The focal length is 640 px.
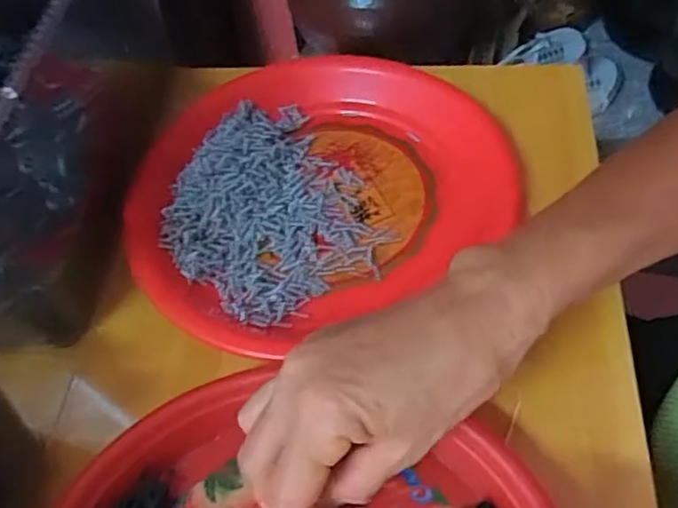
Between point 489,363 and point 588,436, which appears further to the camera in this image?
point 588,436

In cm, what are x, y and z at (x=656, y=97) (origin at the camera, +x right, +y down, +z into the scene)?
(52.3, -25.9, 104.0)

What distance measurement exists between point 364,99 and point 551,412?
24.7cm

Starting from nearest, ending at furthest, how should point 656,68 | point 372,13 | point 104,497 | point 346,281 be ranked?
point 104,497
point 346,281
point 372,13
point 656,68

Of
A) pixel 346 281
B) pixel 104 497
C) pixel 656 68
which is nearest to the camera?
pixel 104 497

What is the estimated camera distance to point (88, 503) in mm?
299

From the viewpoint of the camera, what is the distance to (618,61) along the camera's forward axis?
1048mm

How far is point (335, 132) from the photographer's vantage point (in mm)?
442

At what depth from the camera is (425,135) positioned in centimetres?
43.1

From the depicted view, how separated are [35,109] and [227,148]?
11.1cm

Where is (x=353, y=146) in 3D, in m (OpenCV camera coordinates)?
(0.010, -0.072, 0.435)

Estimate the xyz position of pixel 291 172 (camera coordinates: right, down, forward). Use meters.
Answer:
(-0.031, -0.053, 0.417)

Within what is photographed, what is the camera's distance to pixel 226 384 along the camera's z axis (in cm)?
31.9

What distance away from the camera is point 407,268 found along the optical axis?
371mm

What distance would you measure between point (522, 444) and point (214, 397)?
0.505 ft

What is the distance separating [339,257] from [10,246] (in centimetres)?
17.5

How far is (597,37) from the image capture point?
112.4cm

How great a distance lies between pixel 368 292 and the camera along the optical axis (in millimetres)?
368

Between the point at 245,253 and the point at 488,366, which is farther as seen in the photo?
the point at 245,253

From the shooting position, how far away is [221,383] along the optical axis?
1.047ft

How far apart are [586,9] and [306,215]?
928 mm

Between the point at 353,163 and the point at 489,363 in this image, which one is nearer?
the point at 489,363

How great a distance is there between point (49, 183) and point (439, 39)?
0.792 m
